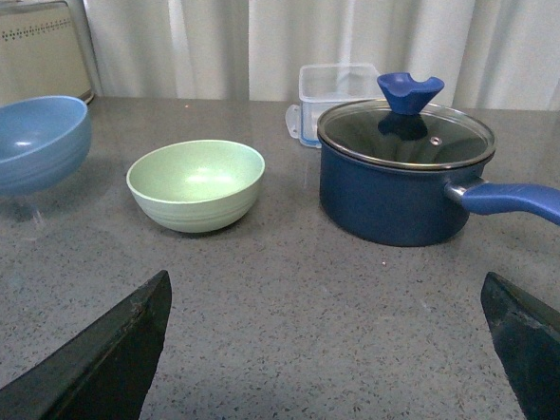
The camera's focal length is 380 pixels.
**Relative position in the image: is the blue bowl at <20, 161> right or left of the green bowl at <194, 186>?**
left

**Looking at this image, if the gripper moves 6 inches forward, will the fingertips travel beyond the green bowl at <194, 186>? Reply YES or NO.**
NO

